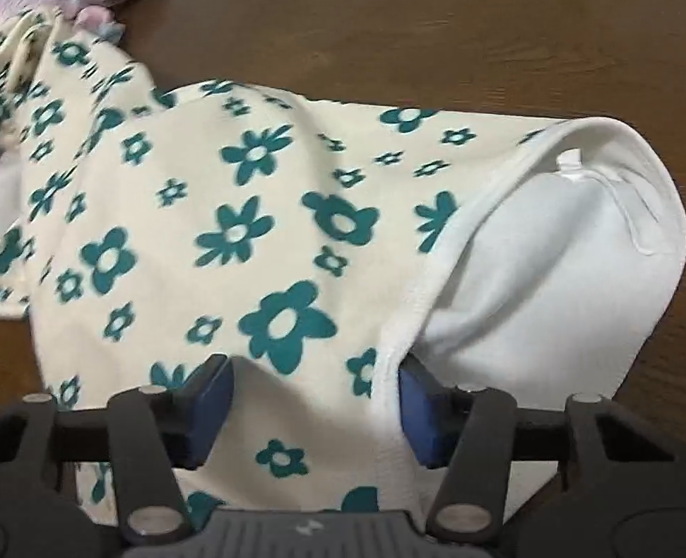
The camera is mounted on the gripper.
In camera coordinates, the spot at column 279, row 11 has a depth of 382 mm.
In camera coordinates, the spot at column 240, row 63 has a depth of 350 mm.
In camera coordinates, the spot at column 483, row 448 has a depth of 76 mm.
In camera coordinates, the spot at column 664, row 397 has a depth of 175 mm.
In camera coordinates, the spot at column 39, row 150 has a depth of 276 mm.
In camera coordinates, the spot at column 49, row 413 has a depth of 79 mm.
